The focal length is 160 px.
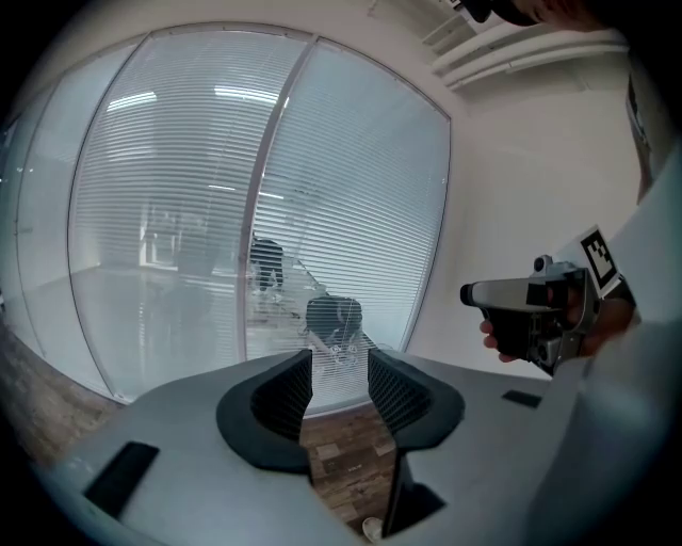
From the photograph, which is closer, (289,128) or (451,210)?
(289,128)

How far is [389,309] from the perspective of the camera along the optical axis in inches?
39.40

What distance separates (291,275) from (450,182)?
4.051ft

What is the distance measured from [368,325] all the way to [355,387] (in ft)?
1.81

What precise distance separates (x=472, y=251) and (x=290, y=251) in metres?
1.06

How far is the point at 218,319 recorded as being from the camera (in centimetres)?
60.4

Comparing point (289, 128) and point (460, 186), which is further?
point (460, 186)

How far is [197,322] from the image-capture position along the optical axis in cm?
56.5

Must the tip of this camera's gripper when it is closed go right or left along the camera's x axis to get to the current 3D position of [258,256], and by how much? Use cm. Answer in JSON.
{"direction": "left", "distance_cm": 36.2}

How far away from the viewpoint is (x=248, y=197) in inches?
21.90

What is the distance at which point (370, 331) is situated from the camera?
97.5 centimetres

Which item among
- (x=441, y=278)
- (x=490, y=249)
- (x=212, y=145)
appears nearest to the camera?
(x=212, y=145)

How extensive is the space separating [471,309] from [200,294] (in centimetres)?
143.9

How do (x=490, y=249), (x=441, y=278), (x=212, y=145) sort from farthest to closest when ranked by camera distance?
1. (x=441, y=278)
2. (x=490, y=249)
3. (x=212, y=145)

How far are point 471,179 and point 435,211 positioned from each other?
353 mm

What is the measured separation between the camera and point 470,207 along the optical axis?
0.85 meters

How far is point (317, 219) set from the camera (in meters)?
0.70

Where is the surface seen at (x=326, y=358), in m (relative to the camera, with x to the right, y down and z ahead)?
(-0.093, 0.519, 0.888)

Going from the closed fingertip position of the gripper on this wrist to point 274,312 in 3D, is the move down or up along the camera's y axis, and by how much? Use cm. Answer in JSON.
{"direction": "down", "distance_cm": 13.9}

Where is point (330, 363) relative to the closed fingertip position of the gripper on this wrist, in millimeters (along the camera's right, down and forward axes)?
(-77, 507, 798)

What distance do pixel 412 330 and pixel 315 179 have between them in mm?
1189

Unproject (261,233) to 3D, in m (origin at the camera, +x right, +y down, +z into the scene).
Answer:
(-0.336, -0.163, 0.620)

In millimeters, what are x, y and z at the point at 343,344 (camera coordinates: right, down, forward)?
(9, 439, 915)

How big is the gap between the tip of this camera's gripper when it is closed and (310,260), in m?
0.65

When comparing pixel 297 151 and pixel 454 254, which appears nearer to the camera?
pixel 297 151

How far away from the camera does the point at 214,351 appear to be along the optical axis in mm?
615

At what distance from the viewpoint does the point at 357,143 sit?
67.7 cm
